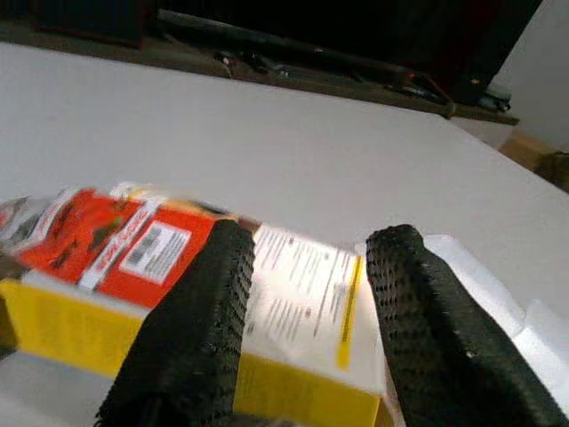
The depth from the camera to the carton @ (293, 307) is 14.8 centimeters.
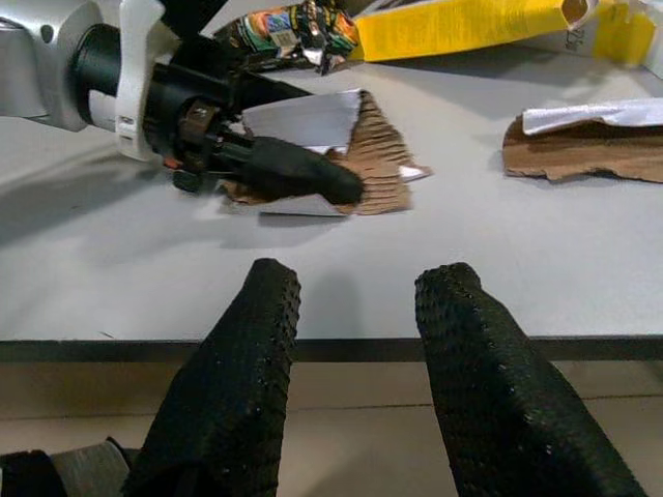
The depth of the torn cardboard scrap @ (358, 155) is 22.5 centimeters.
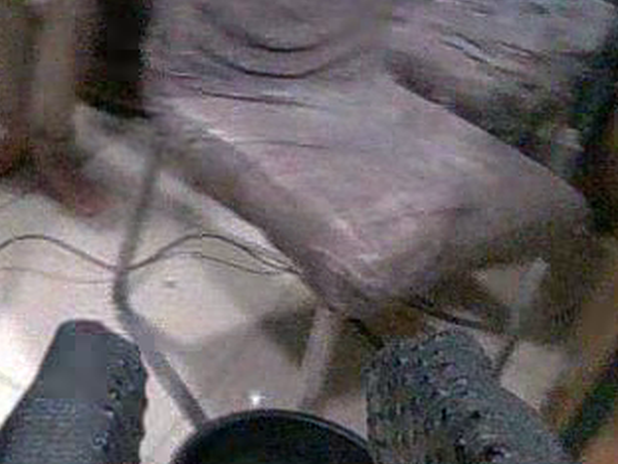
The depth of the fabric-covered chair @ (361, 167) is 93.5 centimeters.
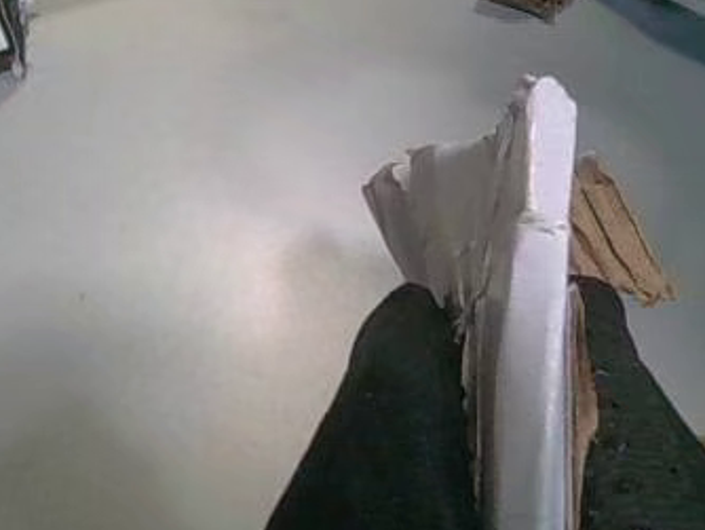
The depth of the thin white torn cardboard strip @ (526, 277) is 7.0 centimeters.
